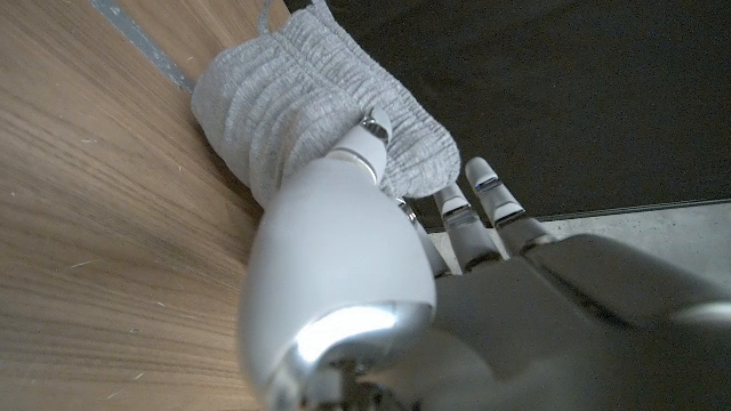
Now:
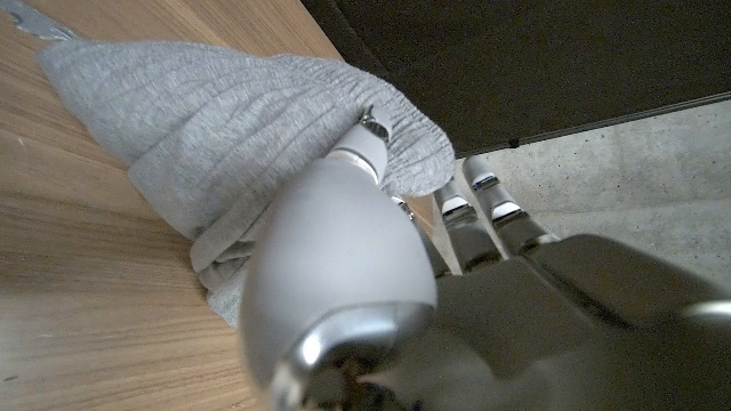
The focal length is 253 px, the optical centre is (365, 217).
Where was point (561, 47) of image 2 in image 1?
[519, 159]
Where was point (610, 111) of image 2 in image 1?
[559, 209]
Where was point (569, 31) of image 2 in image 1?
[523, 150]
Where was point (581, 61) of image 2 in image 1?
[534, 170]
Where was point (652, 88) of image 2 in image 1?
[585, 196]
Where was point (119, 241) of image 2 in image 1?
[211, 247]
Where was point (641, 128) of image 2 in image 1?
[584, 225]
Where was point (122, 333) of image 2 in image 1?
[199, 318]
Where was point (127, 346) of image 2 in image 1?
[200, 329]
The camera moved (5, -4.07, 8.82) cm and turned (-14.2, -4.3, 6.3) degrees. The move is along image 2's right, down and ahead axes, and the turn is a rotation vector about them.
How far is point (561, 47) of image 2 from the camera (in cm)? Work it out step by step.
Same point in image 1: (519, 159)
Lens distortion: small, but non-square pixels can throw off triangulation
Estimated depth: about 42.4 cm
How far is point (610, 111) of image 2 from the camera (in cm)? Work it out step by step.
Same point in image 1: (559, 209)
Lens distortion: small, but non-square pixels can throw off triangulation
Estimated depth: about 54.4 cm
